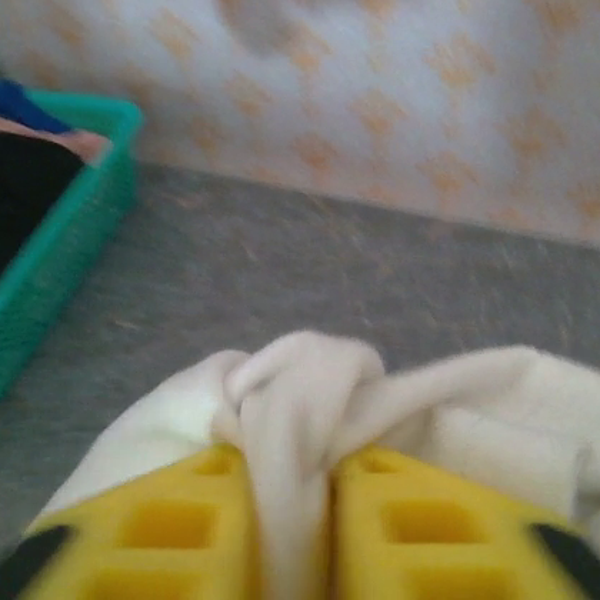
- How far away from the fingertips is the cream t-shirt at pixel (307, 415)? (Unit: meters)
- roughly 0.013 meters
